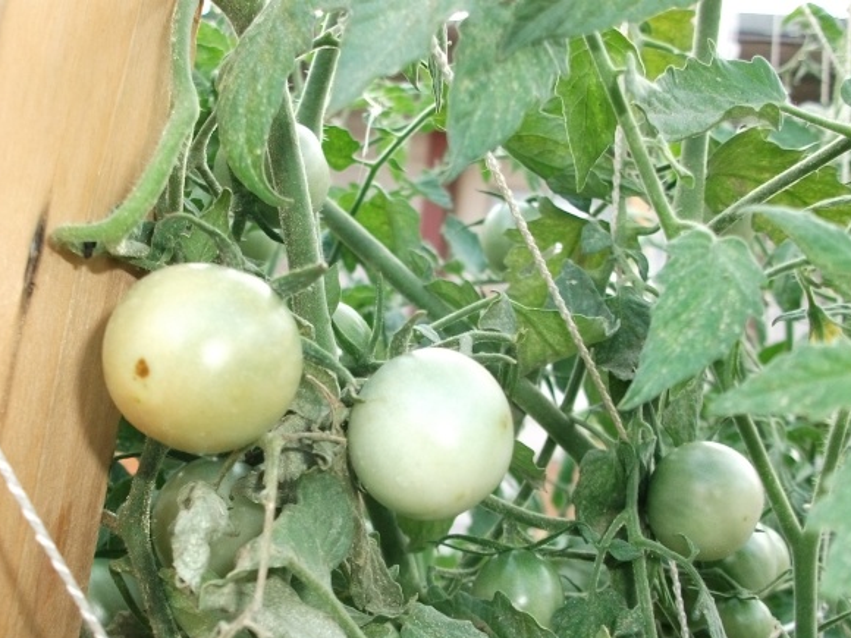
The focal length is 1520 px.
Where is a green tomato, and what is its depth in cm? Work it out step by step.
Pixel: (203, 357)
Edges: (104, 333), (298, 380)
Apparent size = sqrt((298 - 104)^2 + (380 - 333)^2) = 200 px
Real size: about 3.4 cm
Depth = focal length * real size / apparent size = 1520 * 3.4 / 200 = 25.8 cm
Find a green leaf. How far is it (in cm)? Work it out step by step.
Pixel: (696, 311)
Edges: (631, 408), (738, 239)
Apparent size = sqrt((738 - 631)^2 + (408 - 239)^2) = 200 px
Real size: about 3.2 cm
Depth = focal length * real size / apparent size = 1520 * 3.2 / 200 = 24.3 cm
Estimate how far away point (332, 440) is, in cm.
28.5
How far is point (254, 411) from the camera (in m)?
0.260
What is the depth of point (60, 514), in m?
0.274
